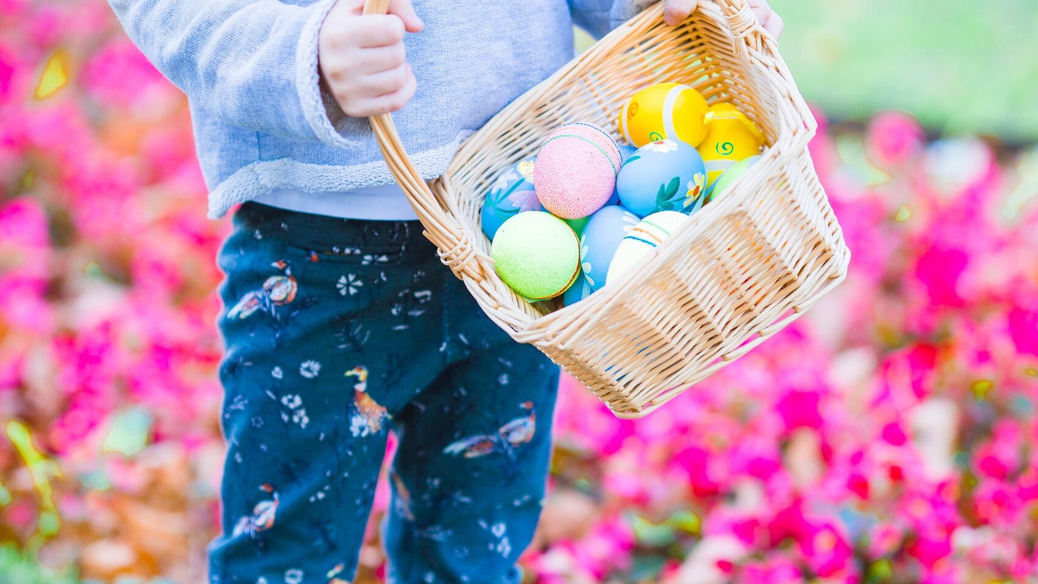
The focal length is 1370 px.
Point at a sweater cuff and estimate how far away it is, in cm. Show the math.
Location: (313, 78)
Edge pixels: (311, 6), (324, 142)
Apparent size = sqrt((324 - 311)^2 + (142 - 6)^2) = 137 px
Real size ≈ 7.0 cm
Distance from the camera = focal length * real size / apparent size = 1370 * 7.0 / 137 = 70.0 cm
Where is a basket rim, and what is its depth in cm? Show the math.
Location: (678, 242)
Edge pixels: (487, 286), (748, 50)
Apparent size = sqrt((748 - 487)^2 + (286 - 50)^2) = 352 px
Real size ≈ 20.4 cm
Distance from the camera = focal length * real size / apparent size = 1370 * 20.4 / 352 = 79.4 cm
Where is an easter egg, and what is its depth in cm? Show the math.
Location: (576, 170)
Edge pixels: (558, 216), (594, 125)
Apparent size = sqrt((594 - 558)^2 + (216 - 125)^2) = 98 px
Real size ≈ 6.1 cm
Distance from the camera = focal length * real size / apparent size = 1370 * 6.1 / 98 = 85.3 cm
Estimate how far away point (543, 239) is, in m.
0.824
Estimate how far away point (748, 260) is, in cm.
78.9
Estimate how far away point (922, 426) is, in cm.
120.5
